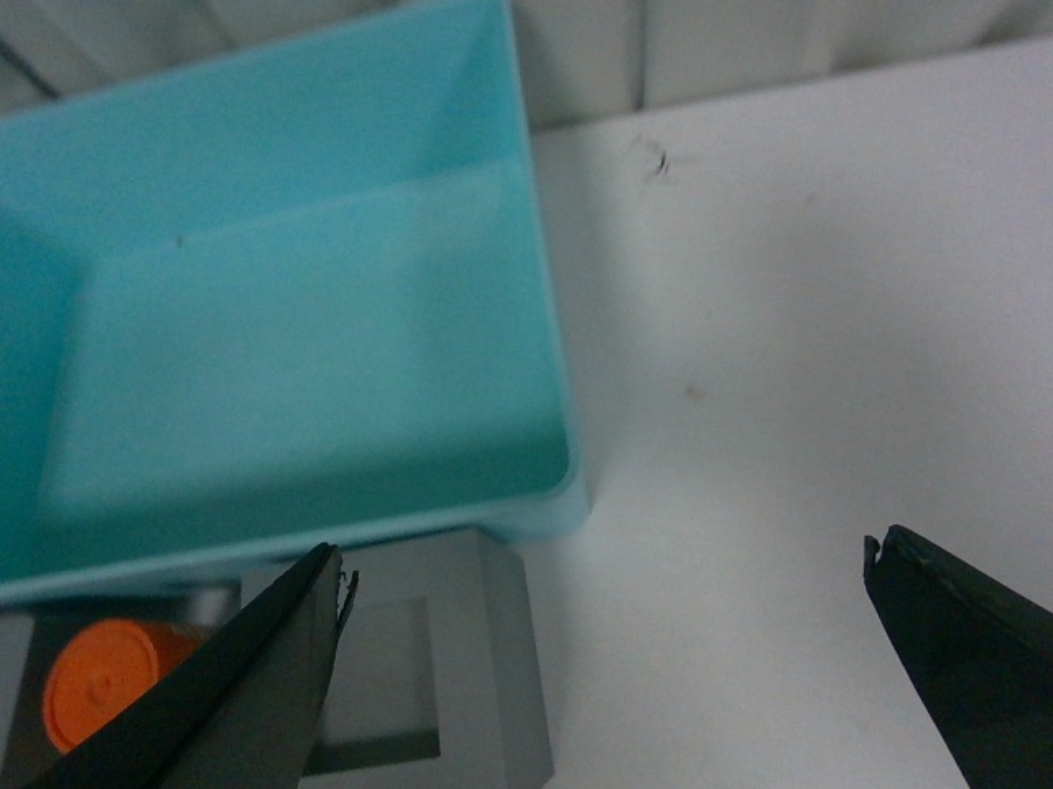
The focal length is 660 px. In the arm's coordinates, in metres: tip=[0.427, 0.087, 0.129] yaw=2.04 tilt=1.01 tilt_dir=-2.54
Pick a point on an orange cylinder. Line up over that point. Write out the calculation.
Orange cylinder: pixel (115, 658)
Going straight down, the gripper lands at: (643, 666)
Error right in the image ≈ -0.187 m
Error up in the image ≈ -0.003 m
Image right, in the arm's axes = (cos(yaw), sin(yaw)) = (cos(2.04), sin(2.04)) = (-0.452, 0.892)
Image up, in the arm's axes = (-sin(yaw), cos(yaw)) = (-0.892, -0.452)
Move = error right × image right + error up × image up = -0.187 × (-0.452, 0.892) + (-0.003) × (-0.892, -0.452) = (0.087, -0.165) m
New position = tip + move = (0.427, 0.087) + (0.087, -0.165) = (0.514, -0.078) m
Length of the move = √(0.087² + (-0.165)²) = 0.187 m
Lined up before moving (within 0.02 m)? 0.187 ≥ 0.02, so no
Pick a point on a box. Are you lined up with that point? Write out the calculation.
Box: pixel (280, 332)
Going straight down, the gripper lands at: (643, 666)
Error right in the image ≈ -0.191 m
Error up in the image ≈ 0.178 m
Image right, in the arm's axes = (cos(yaw), sin(yaw)) = (cos(2.04), sin(2.04)) = (-0.452, 0.892)
Image up, in the arm's axes = (-sin(yaw), cos(yaw)) = (-0.892, -0.452)
Move = error right × image right + error up × image up = -0.191 × (-0.452, 0.892) + 0.178 × (-0.892, -0.452) = (-0.072, -0.251) m
New position = tip + move = (0.427, 0.087) + (-0.072, -0.251) = (0.355, -0.164) m
Length of the move = √((-0.072)² + (-0.251)²) = 0.261 m
Lined up (within 0.02 m)? 0.261 ≥ 0.02, so no
